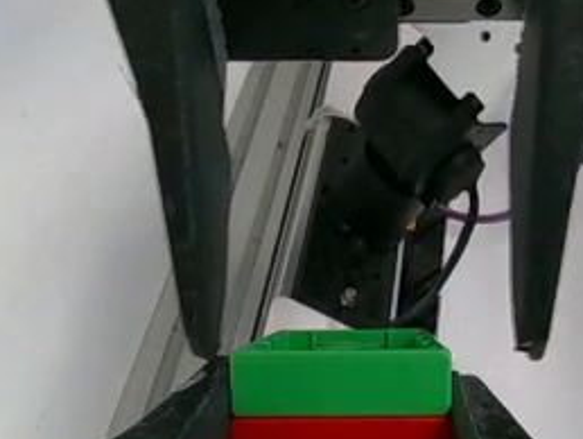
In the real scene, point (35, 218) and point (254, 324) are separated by 5.7 inches, point to point.
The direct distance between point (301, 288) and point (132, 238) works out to 4.4 inches.
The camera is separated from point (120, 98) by 24.7 inches.
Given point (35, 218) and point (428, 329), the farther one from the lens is point (428, 329).
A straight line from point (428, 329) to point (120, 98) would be 10.5 inches long.
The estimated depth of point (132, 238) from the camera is 21.8 inches.
